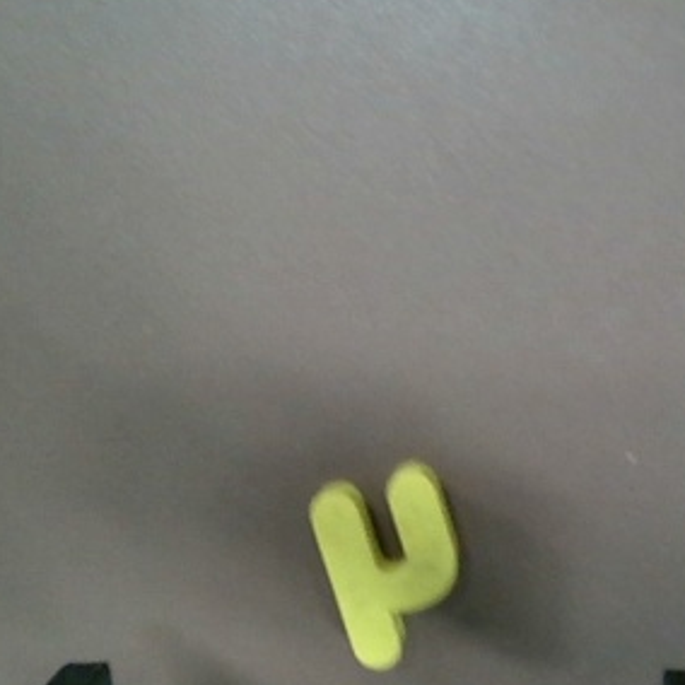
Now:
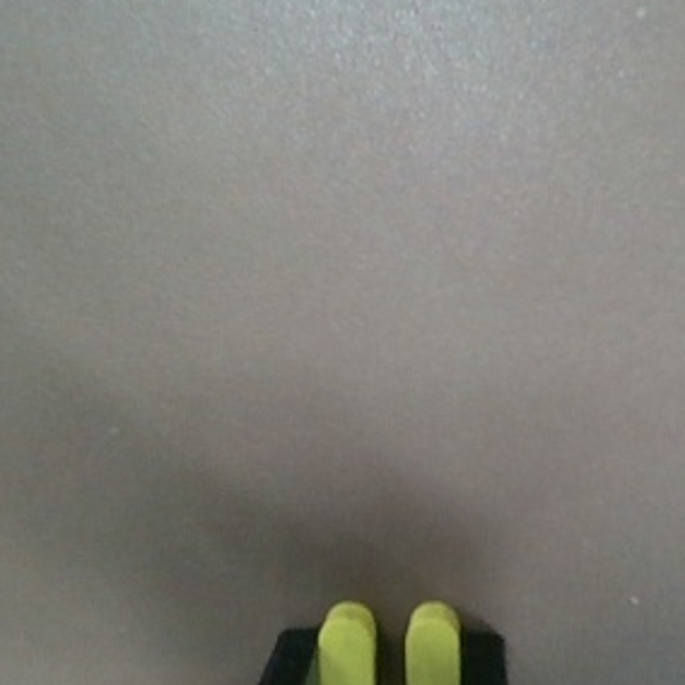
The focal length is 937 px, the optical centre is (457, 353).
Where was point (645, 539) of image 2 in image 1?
[635, 397]
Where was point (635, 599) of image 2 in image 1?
[630, 454]
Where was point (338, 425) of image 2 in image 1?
[348, 309]
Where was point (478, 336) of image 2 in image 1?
[471, 218]
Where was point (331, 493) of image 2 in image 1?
[345, 372]
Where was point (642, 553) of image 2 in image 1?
[634, 411]
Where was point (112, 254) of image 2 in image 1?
[133, 165]
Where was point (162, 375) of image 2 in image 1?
[186, 273]
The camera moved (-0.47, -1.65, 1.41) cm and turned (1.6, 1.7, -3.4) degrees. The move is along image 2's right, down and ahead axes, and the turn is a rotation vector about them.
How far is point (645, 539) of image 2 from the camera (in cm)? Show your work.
In image 1: (635, 397)
Lens distortion: small
Corrected for the turn = (635, 397) rotated by (-1.6, -1.7, 3.4) degrees = (603, 433)
Parallax in y = 433 − 539 = -106 px
Pixels from centre = 433 − 353 = 80 px
Depth = (focal length × move down − pixels from centre × move ahead) ÷ parallax = (937 × (-1.65) − 80 × 1.41) ÷ (-106) = (-1546.05 − 112.8) ÷ (-106) = -1658.85 ÷ (-106) = 15.6 cm
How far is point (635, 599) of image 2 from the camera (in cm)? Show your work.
In image 1: (630, 454)
Lens distortion: small
Corrected for the turn = (630, 454) rotated by (-1.6, -1.7, 3.4) degrees = (595, 489)
Parallax in y = 489 − 599 = -110 px
Pixels from centre = 489 − 353 = 136 px
Depth = (focal length × move down − pixels from centre × move ahead) ÷ parallax = (937 × (-1.65) − 136 × 1.41) ÷ (-110) = (-1546.05 − 191.76) ÷ (-110) = -1737.81 ÷ (-110) = 15.8 cm
